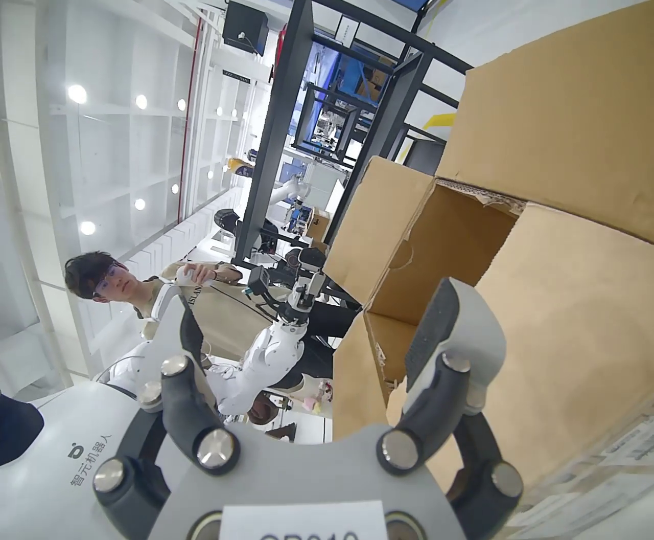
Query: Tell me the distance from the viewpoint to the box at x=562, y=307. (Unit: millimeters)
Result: Depth: 131 mm.
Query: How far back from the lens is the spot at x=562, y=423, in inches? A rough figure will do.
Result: The depth is 5 in.
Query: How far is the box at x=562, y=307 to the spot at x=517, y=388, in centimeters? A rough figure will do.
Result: Roughly 6 cm in a straight line.
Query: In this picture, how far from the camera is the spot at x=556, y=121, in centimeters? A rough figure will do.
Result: It's roughly 15 cm from the lens.
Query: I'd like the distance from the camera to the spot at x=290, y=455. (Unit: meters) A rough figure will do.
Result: Its depth is about 0.06 m.
